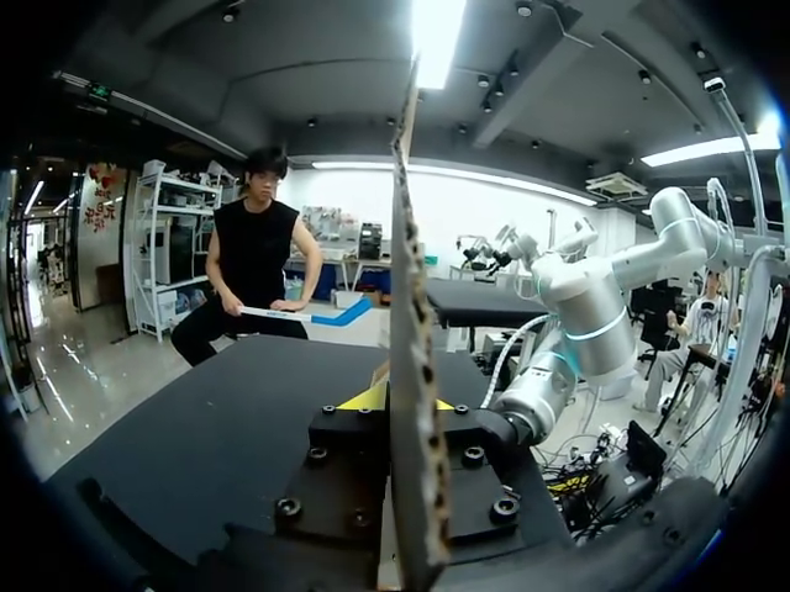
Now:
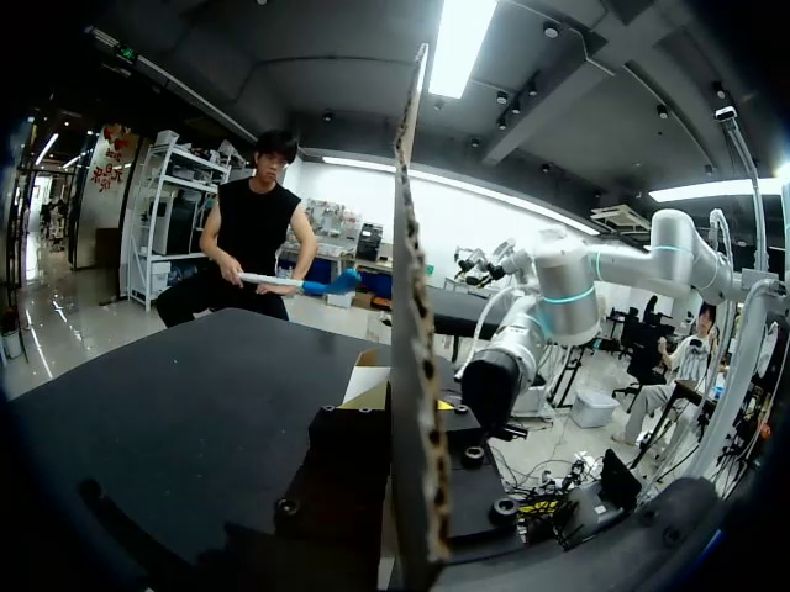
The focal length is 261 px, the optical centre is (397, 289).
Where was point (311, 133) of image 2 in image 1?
[297, 141]
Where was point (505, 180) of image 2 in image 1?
[496, 162]
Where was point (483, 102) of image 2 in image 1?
[465, 88]
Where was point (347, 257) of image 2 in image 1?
[350, 259]
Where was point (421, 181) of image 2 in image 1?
[414, 174]
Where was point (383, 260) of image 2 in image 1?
[386, 257]
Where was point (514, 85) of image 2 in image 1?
[494, 67]
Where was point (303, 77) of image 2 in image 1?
[281, 87]
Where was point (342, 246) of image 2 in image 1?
[344, 248]
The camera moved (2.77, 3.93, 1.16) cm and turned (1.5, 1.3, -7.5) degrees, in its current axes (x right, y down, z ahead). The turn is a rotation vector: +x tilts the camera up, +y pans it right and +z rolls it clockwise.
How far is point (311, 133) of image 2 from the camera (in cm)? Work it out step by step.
Match in image 1: (297, 141)
Lens distortion: too large to triangulate
Estimated depth ≈ 424.2 cm
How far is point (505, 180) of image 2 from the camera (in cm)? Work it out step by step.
Match in image 1: (496, 162)
Lens distortion: too large to triangulate
Estimated depth ≈ 433.4 cm
